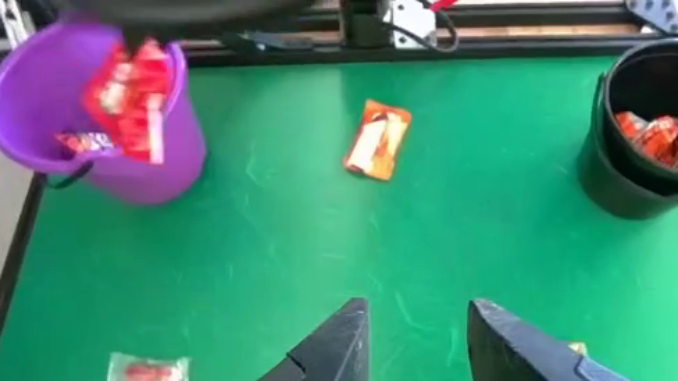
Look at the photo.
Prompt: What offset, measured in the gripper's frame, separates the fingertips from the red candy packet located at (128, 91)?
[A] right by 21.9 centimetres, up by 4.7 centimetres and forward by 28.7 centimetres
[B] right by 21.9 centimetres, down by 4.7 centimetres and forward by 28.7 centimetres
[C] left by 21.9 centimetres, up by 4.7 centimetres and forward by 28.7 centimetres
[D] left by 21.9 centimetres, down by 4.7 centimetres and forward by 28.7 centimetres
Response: [C]

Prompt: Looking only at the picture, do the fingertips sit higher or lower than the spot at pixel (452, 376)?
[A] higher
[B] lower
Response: [A]

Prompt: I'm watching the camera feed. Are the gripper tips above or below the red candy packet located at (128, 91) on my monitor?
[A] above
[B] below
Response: [B]

